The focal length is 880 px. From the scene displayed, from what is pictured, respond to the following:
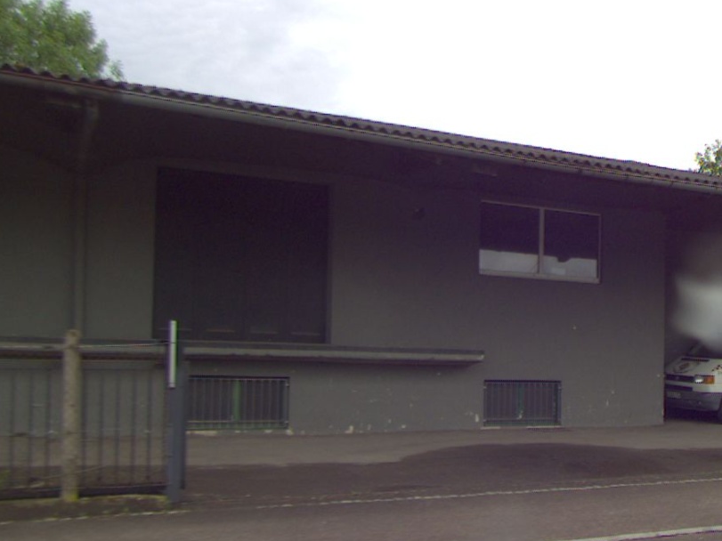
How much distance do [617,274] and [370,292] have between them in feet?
16.4

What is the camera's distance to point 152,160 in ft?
46.9

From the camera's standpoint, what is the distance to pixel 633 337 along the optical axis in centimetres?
1638

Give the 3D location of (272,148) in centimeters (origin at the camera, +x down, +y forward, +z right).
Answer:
(-183, 1458, -132)

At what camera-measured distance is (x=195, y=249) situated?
14.4 meters

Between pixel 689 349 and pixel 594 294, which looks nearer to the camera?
pixel 594 294

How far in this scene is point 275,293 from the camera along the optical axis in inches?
578

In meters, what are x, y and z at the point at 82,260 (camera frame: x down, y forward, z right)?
(-0.10, 13.61, -3.88)

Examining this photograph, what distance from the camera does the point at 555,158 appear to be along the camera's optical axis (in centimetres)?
1190

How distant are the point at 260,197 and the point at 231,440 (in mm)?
4053

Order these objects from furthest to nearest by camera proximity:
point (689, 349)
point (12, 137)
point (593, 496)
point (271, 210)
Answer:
point (689, 349) → point (271, 210) → point (12, 137) → point (593, 496)

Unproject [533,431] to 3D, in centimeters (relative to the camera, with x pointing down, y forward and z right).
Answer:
(248, 1379, 276)

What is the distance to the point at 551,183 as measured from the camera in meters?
13.0

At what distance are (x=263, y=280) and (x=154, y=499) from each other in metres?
6.23

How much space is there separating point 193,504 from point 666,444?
23.4 ft

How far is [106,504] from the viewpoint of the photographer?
8521mm

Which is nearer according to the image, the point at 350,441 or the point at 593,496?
the point at 593,496

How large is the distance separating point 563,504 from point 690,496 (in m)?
1.69

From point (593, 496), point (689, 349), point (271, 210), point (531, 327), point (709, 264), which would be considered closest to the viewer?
point (593, 496)

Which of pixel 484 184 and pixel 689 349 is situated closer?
pixel 484 184

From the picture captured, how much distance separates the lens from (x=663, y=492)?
931 cm

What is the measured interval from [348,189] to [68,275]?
14.3ft

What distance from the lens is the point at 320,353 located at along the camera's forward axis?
47.2 feet
